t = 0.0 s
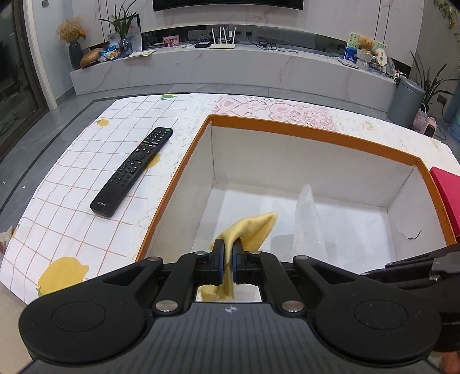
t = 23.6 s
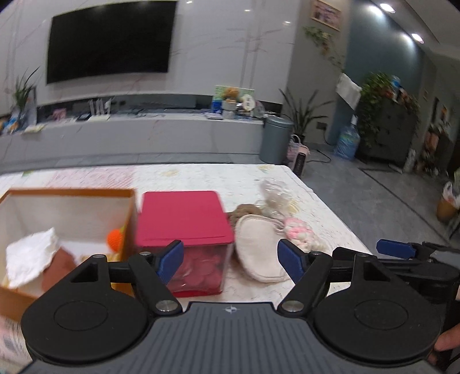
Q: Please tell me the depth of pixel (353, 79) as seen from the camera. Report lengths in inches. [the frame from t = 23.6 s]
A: 80.5
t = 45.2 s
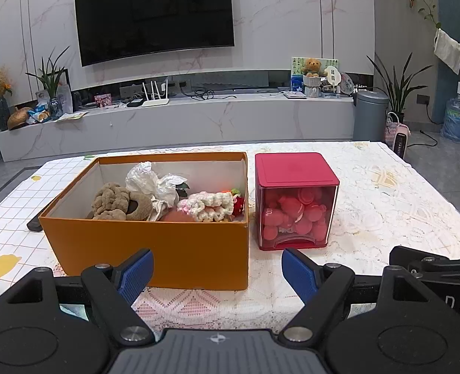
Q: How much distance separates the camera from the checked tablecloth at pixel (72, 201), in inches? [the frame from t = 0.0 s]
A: 11.6
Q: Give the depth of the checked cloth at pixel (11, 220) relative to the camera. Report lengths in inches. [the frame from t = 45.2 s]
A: 19.5
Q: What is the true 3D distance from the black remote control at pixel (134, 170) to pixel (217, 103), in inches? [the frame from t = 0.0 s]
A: 11.2
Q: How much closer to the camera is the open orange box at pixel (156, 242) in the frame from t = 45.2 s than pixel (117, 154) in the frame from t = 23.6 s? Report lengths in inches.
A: 50.5
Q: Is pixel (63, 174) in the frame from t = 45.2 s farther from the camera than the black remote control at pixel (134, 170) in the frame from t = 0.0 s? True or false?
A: true
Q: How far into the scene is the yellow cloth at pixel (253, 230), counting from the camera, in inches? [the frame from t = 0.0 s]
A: 5.8
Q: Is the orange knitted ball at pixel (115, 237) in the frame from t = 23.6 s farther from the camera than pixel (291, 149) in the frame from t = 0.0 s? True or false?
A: true
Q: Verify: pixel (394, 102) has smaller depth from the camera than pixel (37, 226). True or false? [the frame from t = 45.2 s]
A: false
